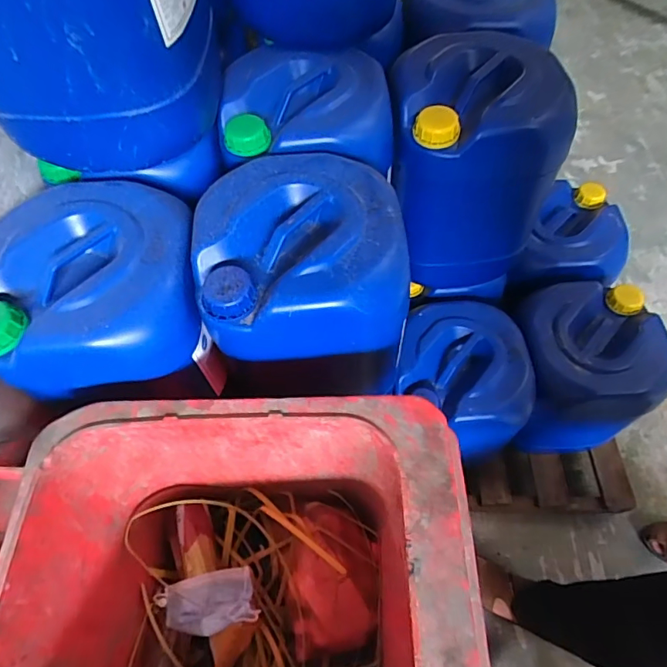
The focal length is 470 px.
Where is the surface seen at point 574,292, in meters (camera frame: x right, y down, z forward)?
(0.539, -0.092, 1.045)

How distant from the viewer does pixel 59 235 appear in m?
0.622

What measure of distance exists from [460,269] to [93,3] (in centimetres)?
74.0

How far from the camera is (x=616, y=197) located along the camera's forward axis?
6.507 feet

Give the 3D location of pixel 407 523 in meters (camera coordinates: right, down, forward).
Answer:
(0.076, 0.194, 0.478)

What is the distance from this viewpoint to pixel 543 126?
731 mm

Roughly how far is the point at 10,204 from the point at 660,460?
1641mm

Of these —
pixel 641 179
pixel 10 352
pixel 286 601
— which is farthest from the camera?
pixel 641 179

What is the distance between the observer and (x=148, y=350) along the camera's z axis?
57.7 centimetres

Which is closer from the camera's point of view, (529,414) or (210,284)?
(210,284)

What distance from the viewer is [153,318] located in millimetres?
571

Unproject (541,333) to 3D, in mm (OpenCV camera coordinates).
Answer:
(450, -1, 1011)

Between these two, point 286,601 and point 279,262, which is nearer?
point 279,262

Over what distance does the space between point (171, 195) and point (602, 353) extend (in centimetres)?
86.7

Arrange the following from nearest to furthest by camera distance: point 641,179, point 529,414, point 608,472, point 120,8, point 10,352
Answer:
1. point 120,8
2. point 10,352
3. point 529,414
4. point 608,472
5. point 641,179

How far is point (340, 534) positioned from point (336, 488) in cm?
7.5

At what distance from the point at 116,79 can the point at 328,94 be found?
34.3 cm

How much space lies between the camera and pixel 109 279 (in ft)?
1.880

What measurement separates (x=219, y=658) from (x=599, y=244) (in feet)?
3.689

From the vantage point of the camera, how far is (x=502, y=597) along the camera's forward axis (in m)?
1.137

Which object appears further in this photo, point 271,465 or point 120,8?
point 271,465

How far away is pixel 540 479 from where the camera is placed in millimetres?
1240

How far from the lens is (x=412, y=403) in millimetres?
540
